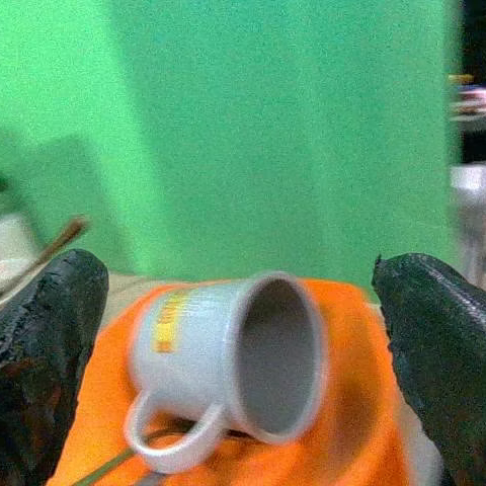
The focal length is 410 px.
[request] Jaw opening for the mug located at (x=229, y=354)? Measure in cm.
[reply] 9.9 cm
